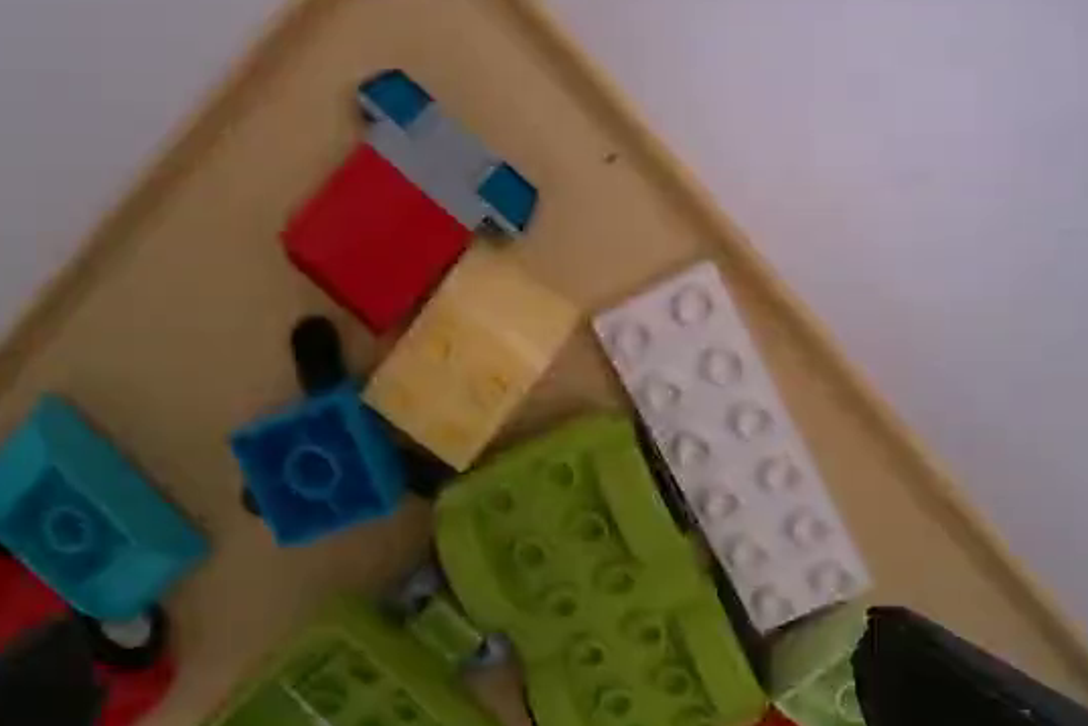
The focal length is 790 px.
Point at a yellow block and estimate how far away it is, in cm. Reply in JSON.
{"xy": [491, 329], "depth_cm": 18.7}
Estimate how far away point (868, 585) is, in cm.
20.5
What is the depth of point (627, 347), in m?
0.195
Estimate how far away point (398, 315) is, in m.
0.182
